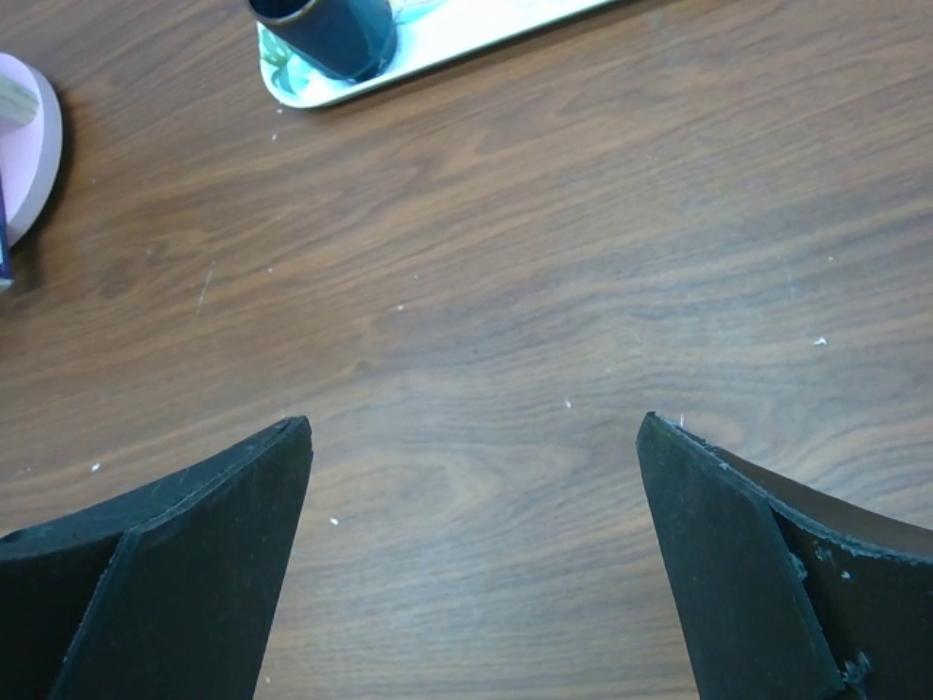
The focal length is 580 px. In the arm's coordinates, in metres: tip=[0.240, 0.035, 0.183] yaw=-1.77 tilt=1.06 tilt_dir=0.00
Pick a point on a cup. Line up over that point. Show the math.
Cup: at (347, 37)
Where the gripper would land: (586, 437)
Gap right in the image ≈ -0.122 m
Gap up in the image ≈ 0.232 m
Image right, in the arm's axes = (cos(yaw), sin(yaw)) = (cos(-1.77), sin(-1.77)) = (-0.198, -0.980)
Image up, in the arm's axes = (-sin(yaw), cos(yaw)) = (0.980, -0.198)
Move = gap right × image right + gap up × image up = -0.122 × (-0.198, -0.980) + 0.232 × (0.980, -0.198) = (0.252, 0.074) m
Goal = tip + move = (0.240, 0.035) + (0.252, 0.074) = (0.492, 0.109) m
Distance to move = √(0.252² + 0.074²) = 0.263 m
Lined up before moving (within 0.02 m)? 0.263 ≥ 0.02, so no
